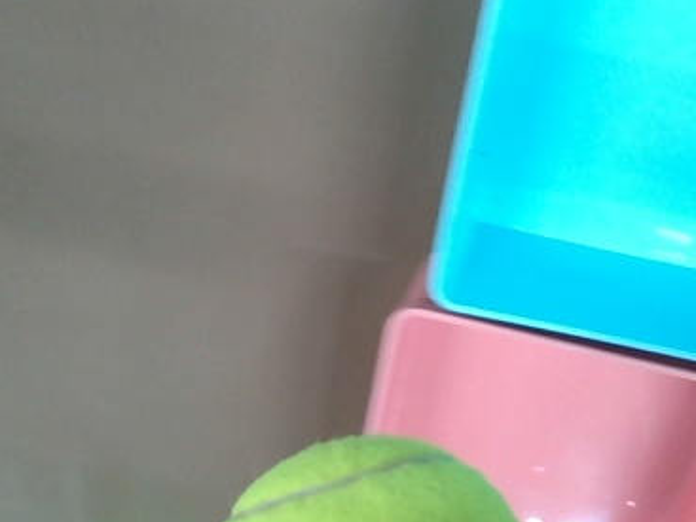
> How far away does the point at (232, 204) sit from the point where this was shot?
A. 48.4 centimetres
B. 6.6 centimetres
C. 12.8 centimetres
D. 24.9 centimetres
A
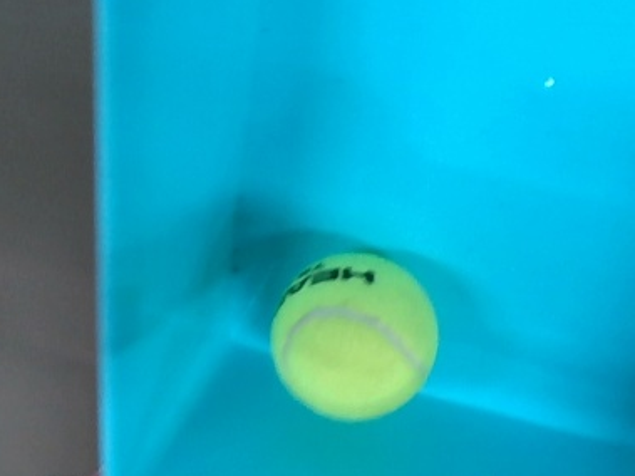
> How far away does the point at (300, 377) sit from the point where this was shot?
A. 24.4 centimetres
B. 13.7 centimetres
A
